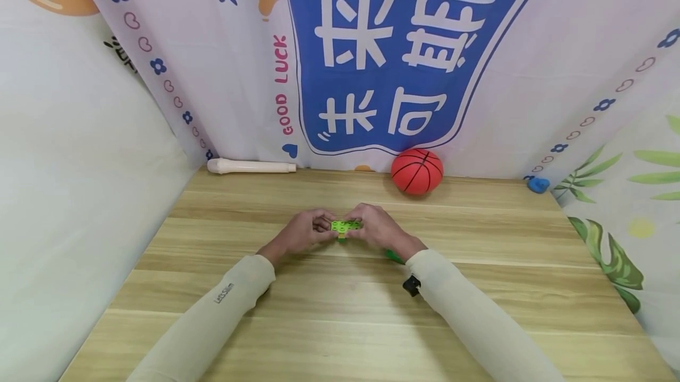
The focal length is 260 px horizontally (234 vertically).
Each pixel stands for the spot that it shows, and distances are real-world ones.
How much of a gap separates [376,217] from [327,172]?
308 millimetres

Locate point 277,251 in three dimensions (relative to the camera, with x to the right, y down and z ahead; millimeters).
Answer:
(-128, 121, 466)

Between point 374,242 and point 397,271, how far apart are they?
5.09 inches

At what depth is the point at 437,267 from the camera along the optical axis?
40.8 centimetres

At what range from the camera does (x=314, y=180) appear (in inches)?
28.46

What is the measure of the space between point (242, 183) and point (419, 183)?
464 mm

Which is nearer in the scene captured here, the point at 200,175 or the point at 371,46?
the point at 371,46

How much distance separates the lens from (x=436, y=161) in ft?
2.057

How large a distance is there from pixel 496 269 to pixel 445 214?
171mm

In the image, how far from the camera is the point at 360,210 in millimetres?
511

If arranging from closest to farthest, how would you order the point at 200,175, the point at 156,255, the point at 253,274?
the point at 253,274 → the point at 156,255 → the point at 200,175

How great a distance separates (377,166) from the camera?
73.9cm

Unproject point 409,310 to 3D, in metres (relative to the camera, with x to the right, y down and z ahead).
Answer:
(0.117, 0.255, 0.490)

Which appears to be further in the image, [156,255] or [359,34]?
[156,255]

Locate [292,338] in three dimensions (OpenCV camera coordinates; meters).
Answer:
(-0.096, 0.284, 0.445)

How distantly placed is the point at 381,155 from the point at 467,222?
11.29 inches

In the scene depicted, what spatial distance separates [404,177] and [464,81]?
0.256 metres

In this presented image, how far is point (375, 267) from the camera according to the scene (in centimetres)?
54.9

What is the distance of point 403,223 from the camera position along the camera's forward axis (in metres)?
0.616

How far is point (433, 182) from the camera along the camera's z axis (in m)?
0.622

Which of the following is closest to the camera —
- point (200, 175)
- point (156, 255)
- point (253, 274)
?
point (253, 274)

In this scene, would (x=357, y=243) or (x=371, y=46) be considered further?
(x=357, y=243)

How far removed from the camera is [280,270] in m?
0.526
